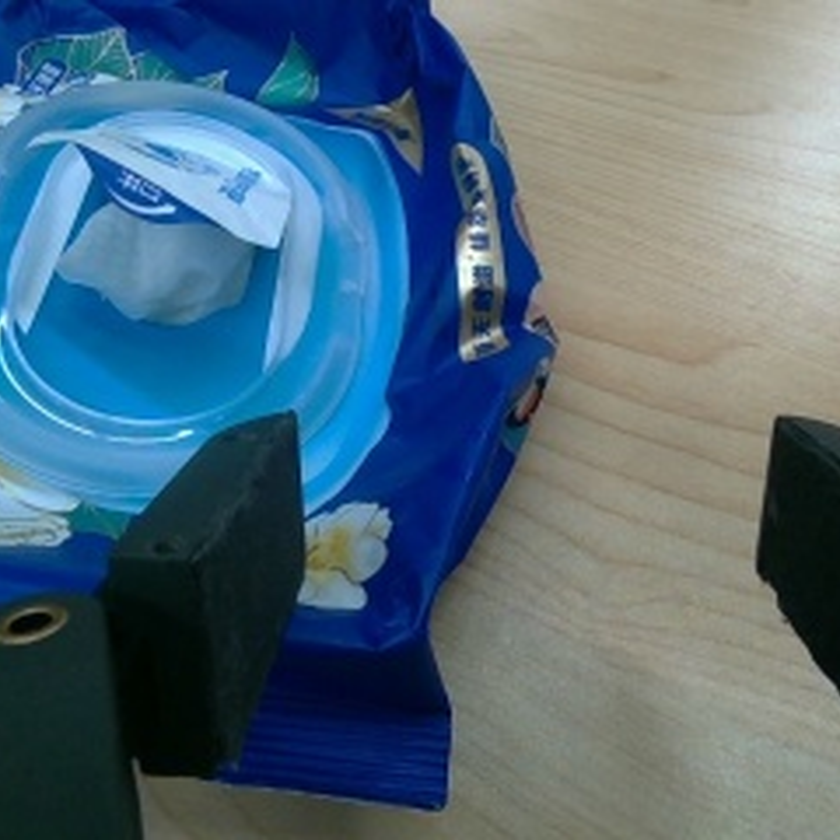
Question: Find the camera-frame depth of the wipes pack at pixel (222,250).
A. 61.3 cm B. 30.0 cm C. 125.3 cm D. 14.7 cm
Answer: D

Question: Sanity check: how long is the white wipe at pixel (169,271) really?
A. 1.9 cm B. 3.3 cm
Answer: B

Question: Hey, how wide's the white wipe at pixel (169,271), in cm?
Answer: 1.9 cm.

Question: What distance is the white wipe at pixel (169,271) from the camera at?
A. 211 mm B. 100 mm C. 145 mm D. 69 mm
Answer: C

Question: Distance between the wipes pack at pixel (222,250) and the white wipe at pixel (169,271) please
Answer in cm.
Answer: 1.1 cm.

